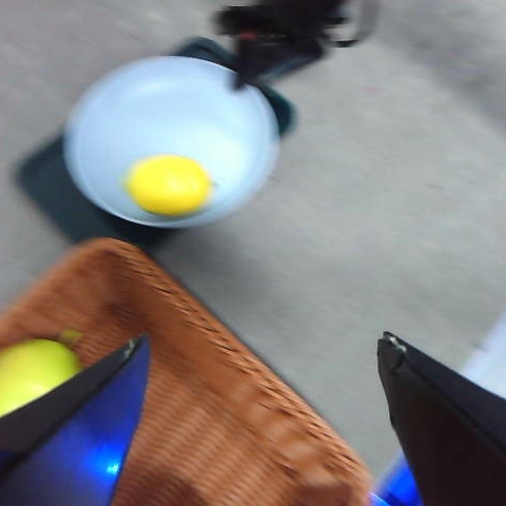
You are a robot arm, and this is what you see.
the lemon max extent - 8.3 centimetres
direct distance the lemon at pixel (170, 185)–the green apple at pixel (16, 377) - 19.7 centimetres
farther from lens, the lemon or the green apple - the lemon
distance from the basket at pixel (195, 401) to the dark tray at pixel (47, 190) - 26.5 centimetres
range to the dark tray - 49.3 centimetres
